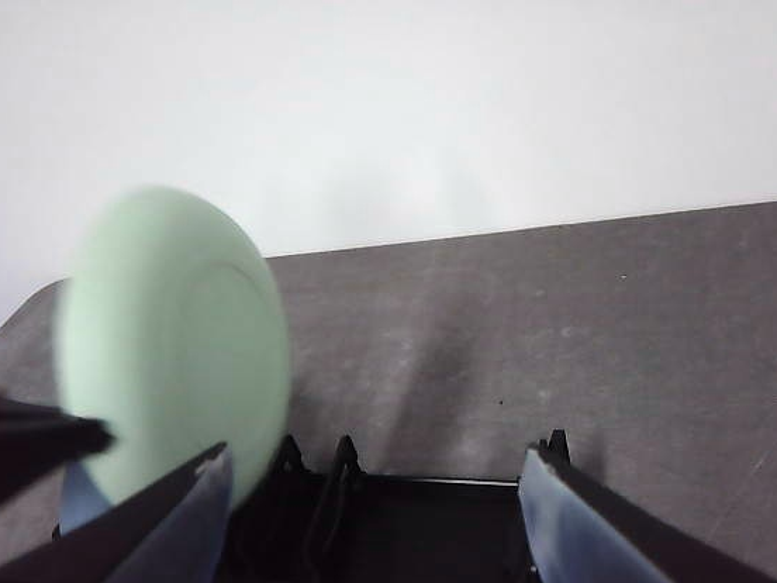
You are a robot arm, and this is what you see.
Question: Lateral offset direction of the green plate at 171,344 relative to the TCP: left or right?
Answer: Left.

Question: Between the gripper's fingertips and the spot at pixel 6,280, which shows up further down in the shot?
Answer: The gripper's fingertips.

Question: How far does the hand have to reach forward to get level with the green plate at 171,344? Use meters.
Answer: Roughly 0.212 m.

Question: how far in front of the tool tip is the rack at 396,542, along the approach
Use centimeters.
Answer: Roughly 29.9 cm.

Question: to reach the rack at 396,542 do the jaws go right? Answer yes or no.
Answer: Yes.

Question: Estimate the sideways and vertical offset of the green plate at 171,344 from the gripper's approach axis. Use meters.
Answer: 0.115 m left / 0.060 m down.

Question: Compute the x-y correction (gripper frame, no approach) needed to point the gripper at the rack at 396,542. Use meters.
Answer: 0.015 m right / 0.267 m down.

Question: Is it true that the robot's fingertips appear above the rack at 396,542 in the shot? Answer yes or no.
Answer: Yes.

